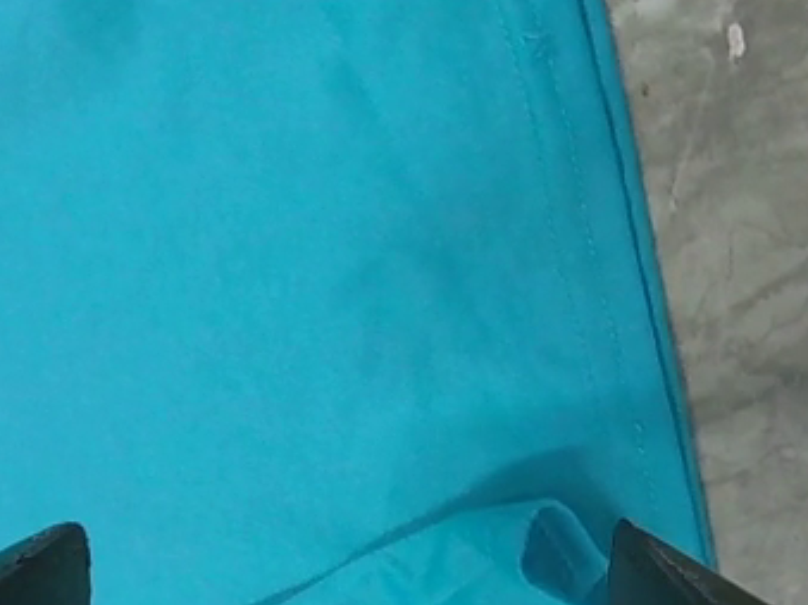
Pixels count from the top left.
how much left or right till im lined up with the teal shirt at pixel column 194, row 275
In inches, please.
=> 1.7 inches to the left
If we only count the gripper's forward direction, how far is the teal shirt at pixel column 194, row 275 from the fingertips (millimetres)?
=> around 107 millimetres
